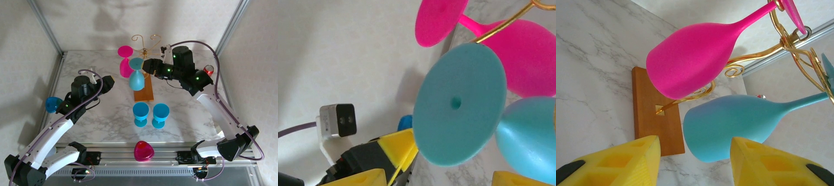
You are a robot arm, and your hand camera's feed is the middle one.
Relative to the end effector, the teal foot disc at <461, 104> falls on the right.
The vertical component of the teal foot disc at <461, 104>'s offset from the gripper axis, in the wrist image, is 0.6 inches up.
The approach-axis offset between the TCP and the teal foot disc at <461, 104> is 1.7 inches.
